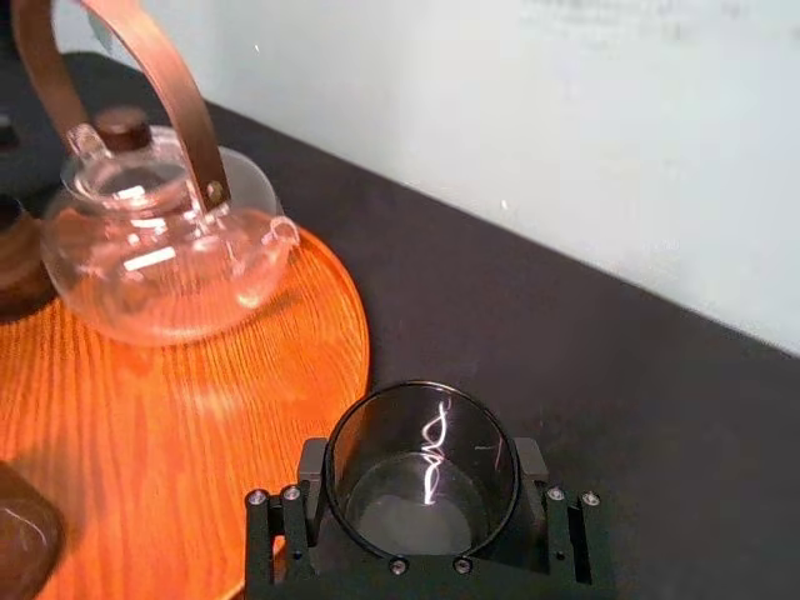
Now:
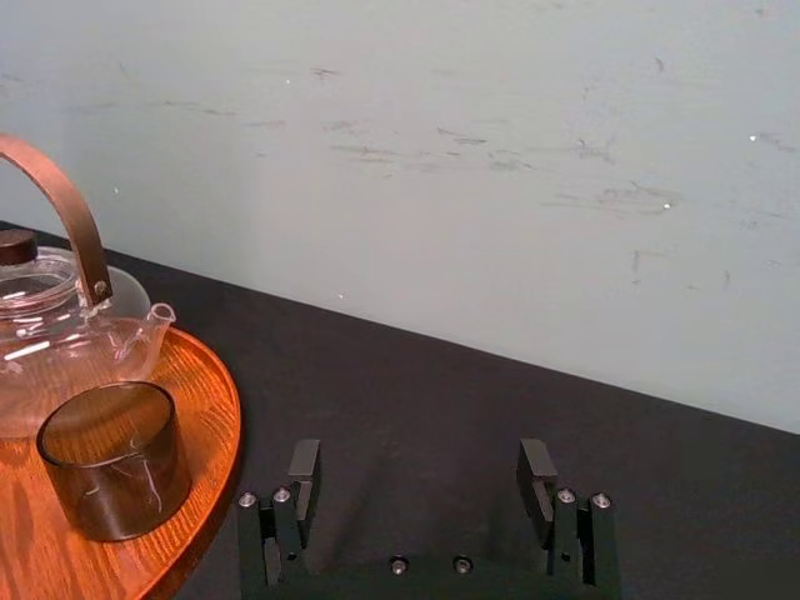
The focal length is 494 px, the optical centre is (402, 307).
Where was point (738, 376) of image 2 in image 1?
out of view
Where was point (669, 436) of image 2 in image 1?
out of view
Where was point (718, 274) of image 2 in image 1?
out of view
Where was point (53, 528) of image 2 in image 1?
[165, 460]
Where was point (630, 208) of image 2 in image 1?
out of view
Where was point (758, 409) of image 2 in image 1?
out of view
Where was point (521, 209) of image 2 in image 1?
out of view
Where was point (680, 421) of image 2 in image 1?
out of view
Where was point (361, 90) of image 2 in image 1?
out of view
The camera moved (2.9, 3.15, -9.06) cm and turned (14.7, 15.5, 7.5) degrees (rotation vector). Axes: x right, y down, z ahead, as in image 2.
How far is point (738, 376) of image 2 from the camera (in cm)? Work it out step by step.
Match in image 1: out of view, so can't triangulate
Depth by eye ≈ 37.9 cm
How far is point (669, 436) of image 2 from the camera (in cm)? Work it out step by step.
Match in image 1: out of view, so can't triangulate
Depth by eye ≈ 36.8 cm
